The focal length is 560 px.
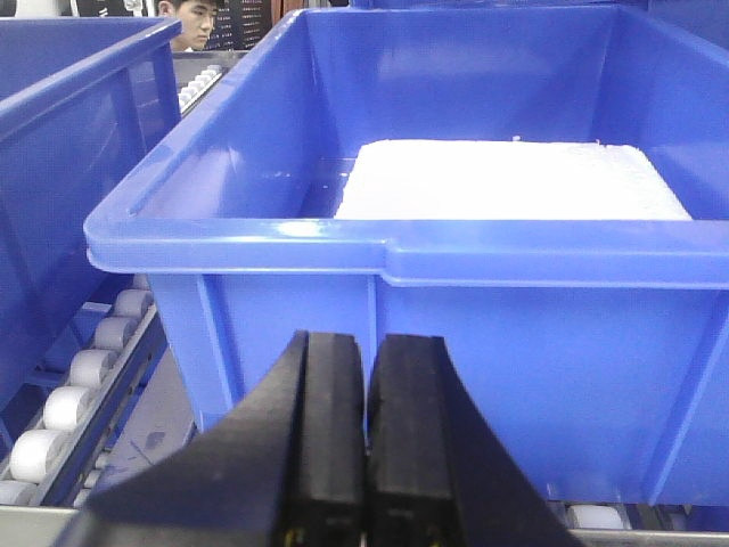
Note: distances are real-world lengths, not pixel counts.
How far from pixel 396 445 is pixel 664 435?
23.2cm

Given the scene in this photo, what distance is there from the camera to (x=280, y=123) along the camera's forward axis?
0.473m

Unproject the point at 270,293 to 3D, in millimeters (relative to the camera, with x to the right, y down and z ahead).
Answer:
(-33, 18, 229)

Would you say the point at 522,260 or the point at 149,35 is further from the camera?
the point at 149,35

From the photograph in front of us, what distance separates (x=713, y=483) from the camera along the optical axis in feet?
0.898

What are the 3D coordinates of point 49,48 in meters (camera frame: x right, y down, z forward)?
(-0.313, -0.207, 0.586)

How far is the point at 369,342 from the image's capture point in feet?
0.792

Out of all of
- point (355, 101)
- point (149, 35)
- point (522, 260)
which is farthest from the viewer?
point (355, 101)

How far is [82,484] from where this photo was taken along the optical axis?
0.335m

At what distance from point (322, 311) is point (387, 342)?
126 mm

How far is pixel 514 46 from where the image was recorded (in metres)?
0.608

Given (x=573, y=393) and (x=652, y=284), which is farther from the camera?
(x=573, y=393)

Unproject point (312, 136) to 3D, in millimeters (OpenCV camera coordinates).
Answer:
(-44, -126, 630)

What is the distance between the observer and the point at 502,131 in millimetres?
653

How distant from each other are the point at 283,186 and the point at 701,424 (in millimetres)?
344

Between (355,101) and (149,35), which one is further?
(355,101)

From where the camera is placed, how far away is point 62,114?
1.314ft

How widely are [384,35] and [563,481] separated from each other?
0.481 metres

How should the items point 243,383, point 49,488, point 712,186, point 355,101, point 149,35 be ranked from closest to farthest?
point 243,383 < point 49,488 < point 712,186 < point 149,35 < point 355,101

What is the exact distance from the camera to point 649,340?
0.752 feet

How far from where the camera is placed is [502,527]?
0.211 feet

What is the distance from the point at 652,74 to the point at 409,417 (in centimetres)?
50.8

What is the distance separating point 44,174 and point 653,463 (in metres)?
0.401
